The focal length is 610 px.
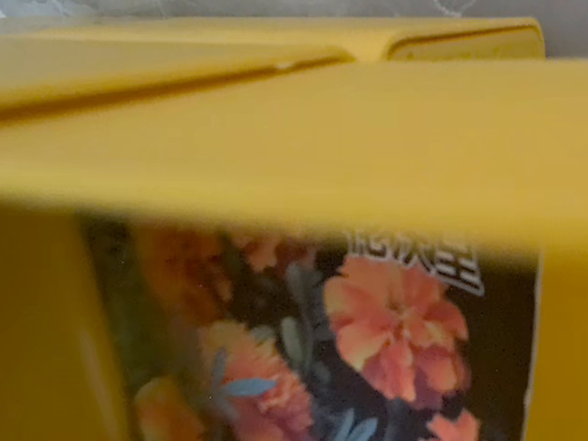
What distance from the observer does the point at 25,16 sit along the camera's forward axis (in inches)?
11.79

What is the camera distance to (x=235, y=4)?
0.218 metres

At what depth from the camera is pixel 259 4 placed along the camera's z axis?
21.1cm

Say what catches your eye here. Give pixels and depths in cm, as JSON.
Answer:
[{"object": "seed bag", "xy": [331, 409], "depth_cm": 12.3}]

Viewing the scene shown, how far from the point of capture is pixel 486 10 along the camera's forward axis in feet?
0.516
